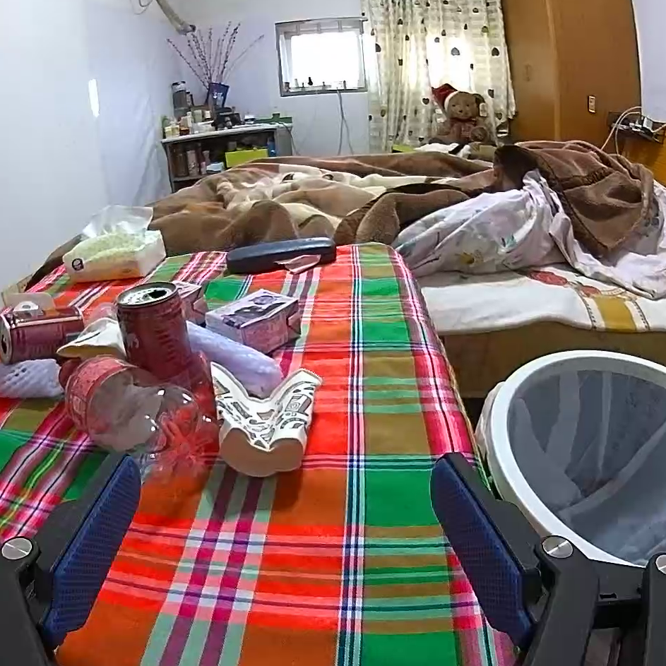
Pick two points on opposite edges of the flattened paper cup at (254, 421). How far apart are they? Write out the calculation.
Actual size ≈ 5.1 cm
Edges: (219, 419), (309, 425)
Apparent size = √((309 - 219)² + (425 - 419)²) = 90 px
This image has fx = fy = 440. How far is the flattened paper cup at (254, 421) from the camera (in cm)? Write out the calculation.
Distance = focal length · actual size / apparent size = 440 · 5.1 / 90 = 24.9 cm
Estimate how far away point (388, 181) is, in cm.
116.8
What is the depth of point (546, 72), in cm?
154.1
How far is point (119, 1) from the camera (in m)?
1.663
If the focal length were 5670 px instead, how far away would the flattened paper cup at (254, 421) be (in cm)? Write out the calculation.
Distance = focal length · actual size / apparent size = 5670 · 5.1 / 90 = 321.3 cm
